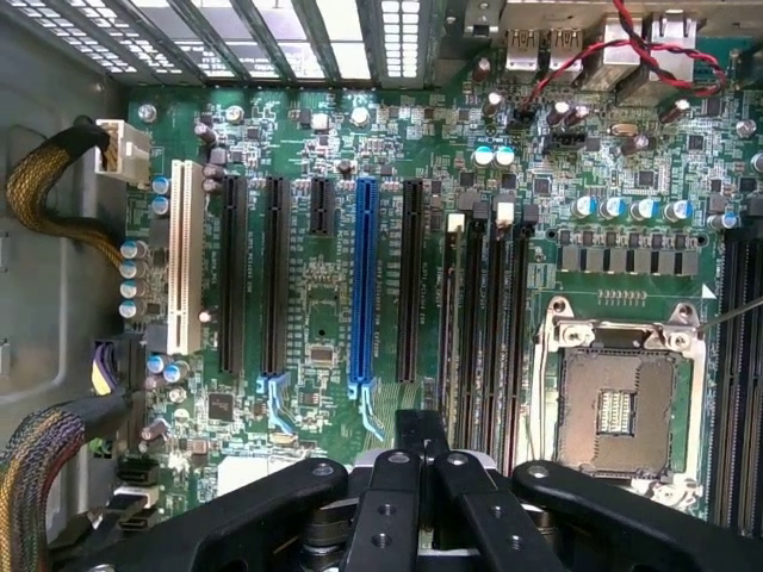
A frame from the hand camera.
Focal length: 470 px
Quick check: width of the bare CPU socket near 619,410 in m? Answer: 0.049 m
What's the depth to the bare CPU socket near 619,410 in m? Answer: 0.211 m
